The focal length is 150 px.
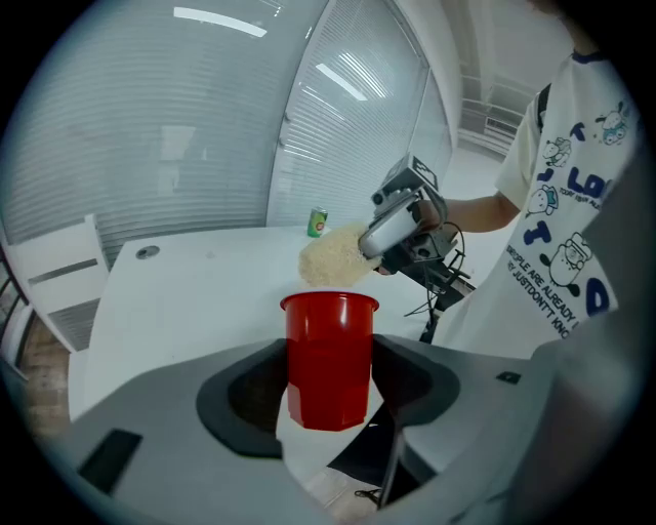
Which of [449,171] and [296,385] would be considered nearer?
[296,385]

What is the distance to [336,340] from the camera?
0.236 feet

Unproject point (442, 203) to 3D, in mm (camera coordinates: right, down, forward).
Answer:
(145, -68, 160)

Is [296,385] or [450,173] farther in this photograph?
[450,173]

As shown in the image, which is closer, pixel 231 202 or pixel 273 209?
pixel 231 202

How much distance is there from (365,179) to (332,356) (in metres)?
1.00

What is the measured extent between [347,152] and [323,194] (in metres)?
0.26

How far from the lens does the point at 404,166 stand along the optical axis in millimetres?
178

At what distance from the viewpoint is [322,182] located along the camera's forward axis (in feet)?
2.23

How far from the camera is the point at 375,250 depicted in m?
0.14

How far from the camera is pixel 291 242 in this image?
19.90 inches

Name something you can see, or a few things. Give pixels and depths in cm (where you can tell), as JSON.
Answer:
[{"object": "pale fibre scrubber", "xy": [333, 256], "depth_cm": 13.7}, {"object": "green can", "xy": [318, 221], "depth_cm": 55.4}, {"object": "white chair", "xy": [60, 279]}, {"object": "red plastic cup", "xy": [331, 354], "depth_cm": 7.0}]

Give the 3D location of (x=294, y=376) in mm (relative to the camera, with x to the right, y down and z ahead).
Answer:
(-17, 65, 71)

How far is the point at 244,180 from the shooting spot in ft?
1.50

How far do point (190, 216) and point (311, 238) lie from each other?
1.388 ft

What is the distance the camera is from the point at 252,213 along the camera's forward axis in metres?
0.54

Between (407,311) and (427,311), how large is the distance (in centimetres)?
7.7

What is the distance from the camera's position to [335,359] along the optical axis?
6.9 cm
